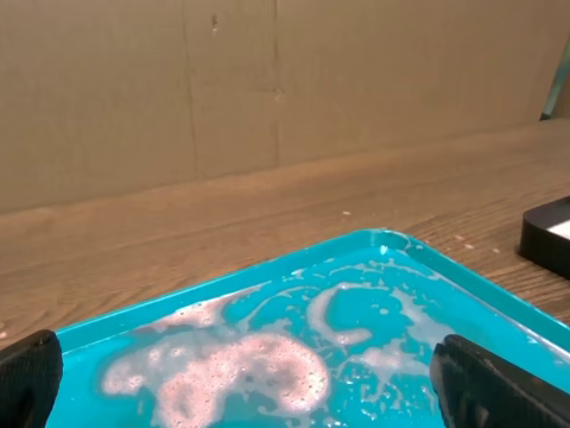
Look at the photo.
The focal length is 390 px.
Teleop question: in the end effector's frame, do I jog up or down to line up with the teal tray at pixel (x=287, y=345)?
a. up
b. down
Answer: b
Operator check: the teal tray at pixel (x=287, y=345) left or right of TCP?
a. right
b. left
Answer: a
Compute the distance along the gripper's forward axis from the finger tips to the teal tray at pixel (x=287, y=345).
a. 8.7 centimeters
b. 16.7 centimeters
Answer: b
